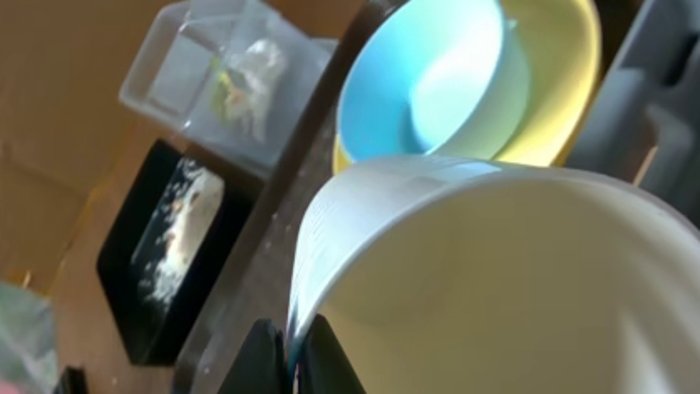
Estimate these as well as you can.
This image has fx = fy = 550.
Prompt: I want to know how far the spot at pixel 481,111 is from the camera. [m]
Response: roughly 0.277 m

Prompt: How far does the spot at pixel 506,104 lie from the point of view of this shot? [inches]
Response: roughly 11.4 in

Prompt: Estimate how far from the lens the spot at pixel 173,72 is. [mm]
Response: roughly 676 mm

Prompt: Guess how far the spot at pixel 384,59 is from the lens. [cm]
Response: roughly 36.0 cm

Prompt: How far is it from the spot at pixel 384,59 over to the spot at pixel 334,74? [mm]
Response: roughly 110 mm

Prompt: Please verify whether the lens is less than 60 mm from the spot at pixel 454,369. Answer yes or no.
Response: no

